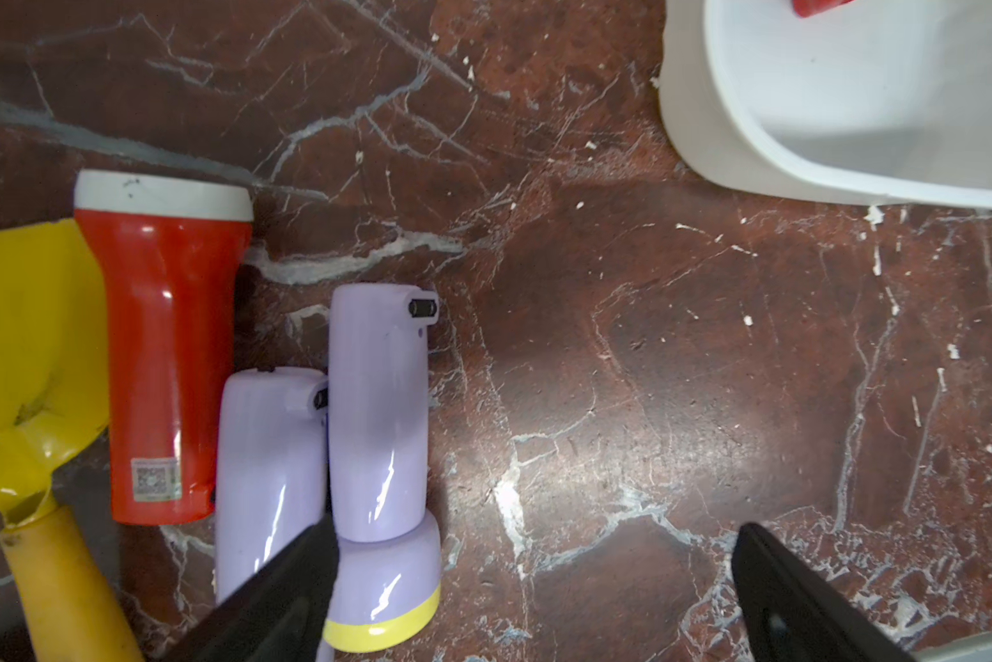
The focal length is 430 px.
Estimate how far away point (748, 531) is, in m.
0.091
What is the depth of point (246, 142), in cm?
17.9
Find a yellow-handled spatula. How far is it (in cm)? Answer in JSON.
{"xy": [52, 415], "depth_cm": 14.9}
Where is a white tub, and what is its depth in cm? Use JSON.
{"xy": [951, 93], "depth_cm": 20.5}
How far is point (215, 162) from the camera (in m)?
0.178
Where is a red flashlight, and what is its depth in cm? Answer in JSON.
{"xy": [167, 231], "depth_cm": 13.7}
